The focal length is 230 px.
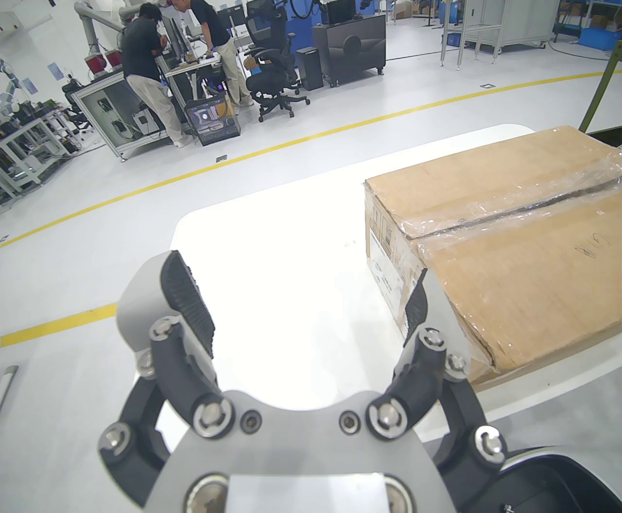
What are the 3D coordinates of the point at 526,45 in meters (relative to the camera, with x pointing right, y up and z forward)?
(3.551, 3.374, 3.149)

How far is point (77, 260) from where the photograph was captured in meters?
1.694

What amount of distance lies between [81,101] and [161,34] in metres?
1.193

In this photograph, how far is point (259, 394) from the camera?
31.5cm

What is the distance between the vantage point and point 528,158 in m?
0.261

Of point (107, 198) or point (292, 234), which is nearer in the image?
point (292, 234)

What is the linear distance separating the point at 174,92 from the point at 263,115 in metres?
1.040

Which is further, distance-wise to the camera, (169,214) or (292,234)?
(169,214)

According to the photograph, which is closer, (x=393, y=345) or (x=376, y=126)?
(x=393, y=345)

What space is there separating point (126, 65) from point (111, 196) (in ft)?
4.387

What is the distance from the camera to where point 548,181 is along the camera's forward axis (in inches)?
9.03

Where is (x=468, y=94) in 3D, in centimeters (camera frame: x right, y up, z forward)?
(171.6, 170.1, 226.0)

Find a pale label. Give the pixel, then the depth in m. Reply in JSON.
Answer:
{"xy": [384, 273], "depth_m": 0.325}

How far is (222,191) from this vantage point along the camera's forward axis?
192.0cm

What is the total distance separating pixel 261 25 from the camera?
9.306 ft

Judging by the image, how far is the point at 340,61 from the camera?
299.8cm

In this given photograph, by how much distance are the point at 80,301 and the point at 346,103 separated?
311.9 centimetres

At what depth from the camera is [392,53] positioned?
3735 millimetres
